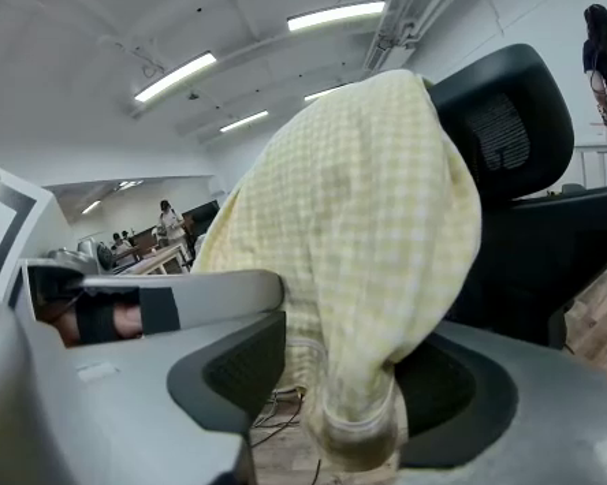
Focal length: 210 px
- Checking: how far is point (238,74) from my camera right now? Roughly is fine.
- Roughly 3.0 meters from the viewpoint.
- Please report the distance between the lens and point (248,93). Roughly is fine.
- Depth: 3.8 meters.
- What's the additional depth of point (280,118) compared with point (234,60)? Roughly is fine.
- About 2.1 meters further away.
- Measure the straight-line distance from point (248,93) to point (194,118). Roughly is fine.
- Around 1.4 meters.
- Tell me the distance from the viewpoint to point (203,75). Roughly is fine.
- Looks like 2.7 meters.
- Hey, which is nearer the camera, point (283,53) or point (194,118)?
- Point (283,53) is nearer the lens.
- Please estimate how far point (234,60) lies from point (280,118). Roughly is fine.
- Around 2.2 meters.
